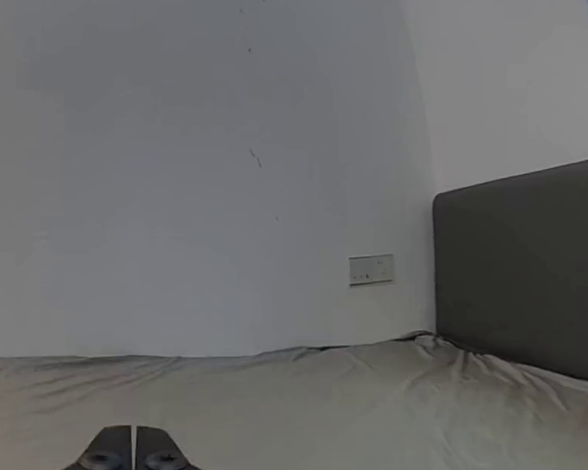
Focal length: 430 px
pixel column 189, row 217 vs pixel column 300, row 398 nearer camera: pixel column 300, row 398
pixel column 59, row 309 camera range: 4.0 feet
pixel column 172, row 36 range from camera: 4.5 feet
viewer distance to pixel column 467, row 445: 2.3 feet
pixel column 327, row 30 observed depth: 5.0 feet
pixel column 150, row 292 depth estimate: 4.3 feet
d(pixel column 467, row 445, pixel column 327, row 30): 4.5 feet
